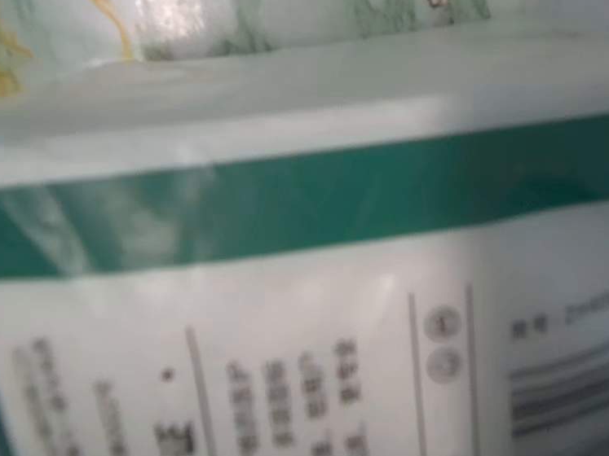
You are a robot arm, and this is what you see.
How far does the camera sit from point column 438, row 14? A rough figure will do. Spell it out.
ten centimetres
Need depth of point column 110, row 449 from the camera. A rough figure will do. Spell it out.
six centimetres
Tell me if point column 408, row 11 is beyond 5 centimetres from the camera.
yes
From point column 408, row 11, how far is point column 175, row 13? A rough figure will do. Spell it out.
four centimetres
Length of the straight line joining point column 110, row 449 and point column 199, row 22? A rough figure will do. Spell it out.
seven centimetres
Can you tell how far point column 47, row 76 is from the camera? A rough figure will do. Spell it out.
eleven centimetres
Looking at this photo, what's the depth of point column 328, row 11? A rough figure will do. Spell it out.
ten centimetres
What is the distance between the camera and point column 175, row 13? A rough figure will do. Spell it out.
ten centimetres
